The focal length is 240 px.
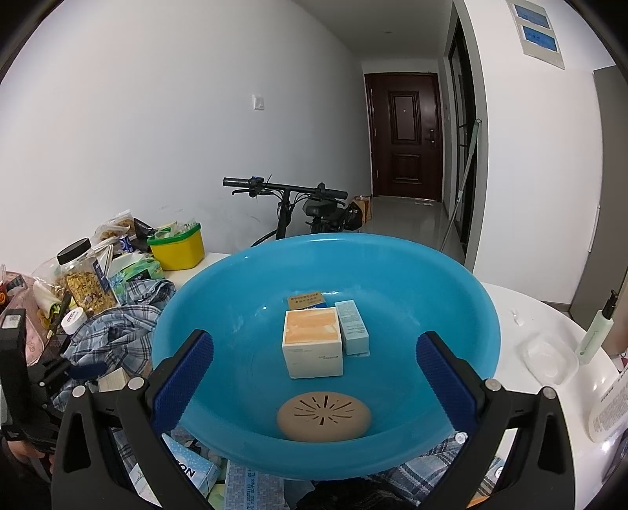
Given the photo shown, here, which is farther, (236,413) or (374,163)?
(374,163)

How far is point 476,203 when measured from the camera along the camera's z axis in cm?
128.4

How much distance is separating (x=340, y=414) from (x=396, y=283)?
20.2 cm

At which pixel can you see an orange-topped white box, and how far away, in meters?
(312, 345), 0.226 meters

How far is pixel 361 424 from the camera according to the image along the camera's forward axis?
158 mm

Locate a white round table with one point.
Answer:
(522, 314)

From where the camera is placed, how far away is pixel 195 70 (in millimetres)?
713

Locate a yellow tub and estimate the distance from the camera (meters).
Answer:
(179, 249), 0.503 meters

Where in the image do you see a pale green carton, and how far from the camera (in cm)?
(355, 328), 27.9 cm

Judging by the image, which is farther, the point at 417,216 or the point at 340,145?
the point at 417,216

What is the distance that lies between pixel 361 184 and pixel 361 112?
1124 mm

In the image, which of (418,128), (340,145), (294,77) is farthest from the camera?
(418,128)

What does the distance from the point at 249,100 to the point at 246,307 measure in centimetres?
124.2

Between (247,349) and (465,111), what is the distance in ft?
8.31

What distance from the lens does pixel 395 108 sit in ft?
10.15

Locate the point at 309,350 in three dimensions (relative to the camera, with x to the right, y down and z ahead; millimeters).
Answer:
(-2, 87, 228)

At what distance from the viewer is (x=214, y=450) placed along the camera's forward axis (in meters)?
0.10

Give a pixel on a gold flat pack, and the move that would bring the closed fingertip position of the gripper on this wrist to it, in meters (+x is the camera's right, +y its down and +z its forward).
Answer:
(306, 301), offset (-0.009, 0.020, 0.225)

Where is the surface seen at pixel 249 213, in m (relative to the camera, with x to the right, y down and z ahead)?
(-0.346, -0.274, 1.274)

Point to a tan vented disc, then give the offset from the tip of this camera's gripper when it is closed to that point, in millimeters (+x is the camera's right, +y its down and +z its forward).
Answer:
[324, 416], offset (9, 88, 39)

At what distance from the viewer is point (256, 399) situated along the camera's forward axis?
0.747 feet

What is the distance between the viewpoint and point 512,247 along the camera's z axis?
1081 mm

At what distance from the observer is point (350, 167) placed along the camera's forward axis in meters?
2.76
